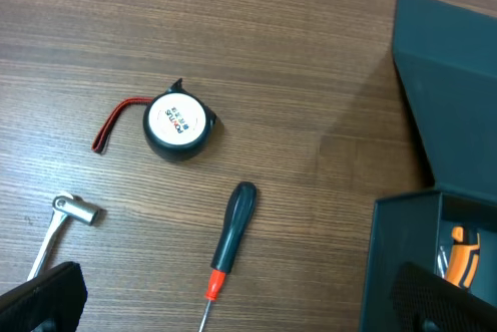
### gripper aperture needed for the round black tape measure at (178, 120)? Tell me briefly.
Somewhere near 5.4 centimetres.

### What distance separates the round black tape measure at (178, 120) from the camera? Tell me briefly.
Roughly 25.7 centimetres.

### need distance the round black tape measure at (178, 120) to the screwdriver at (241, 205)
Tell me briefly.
About 8.5 centimetres.

